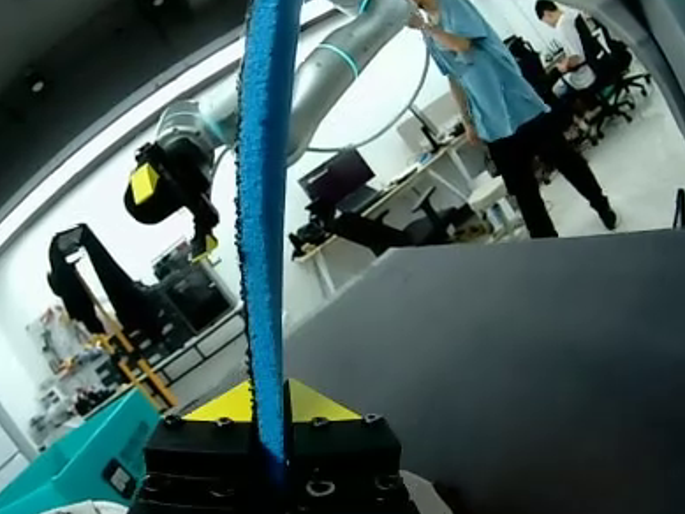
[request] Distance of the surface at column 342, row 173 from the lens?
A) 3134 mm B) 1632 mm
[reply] A) 3134 mm
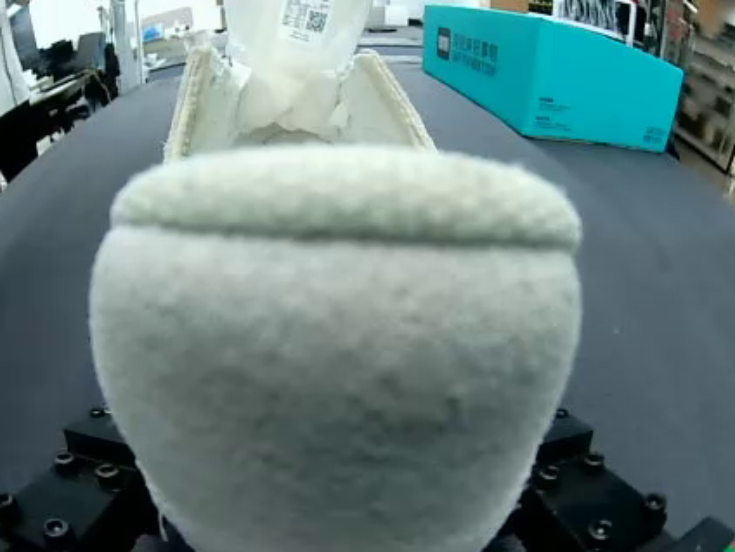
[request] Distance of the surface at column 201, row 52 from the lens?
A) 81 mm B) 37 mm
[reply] A) 81 mm
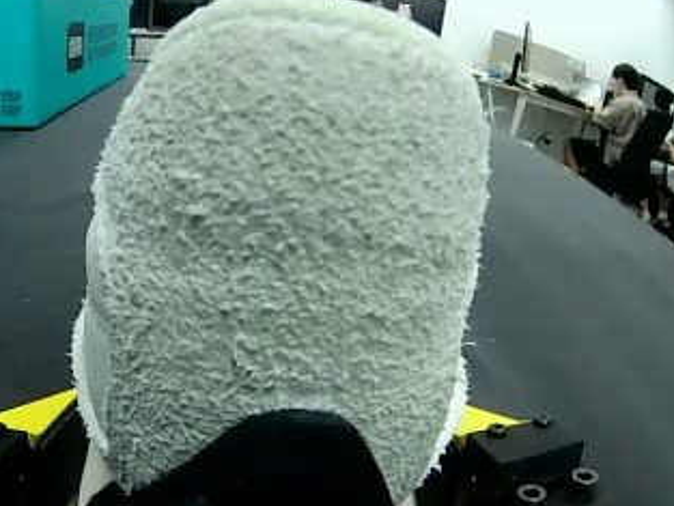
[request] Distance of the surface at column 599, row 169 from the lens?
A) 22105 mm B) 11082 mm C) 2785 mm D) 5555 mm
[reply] C) 2785 mm
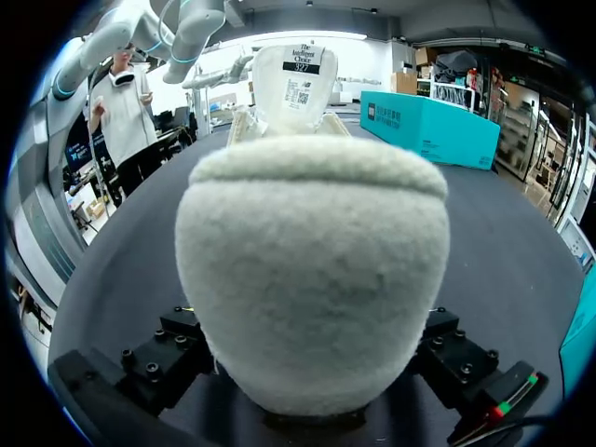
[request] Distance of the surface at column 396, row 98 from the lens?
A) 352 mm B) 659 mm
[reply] A) 352 mm
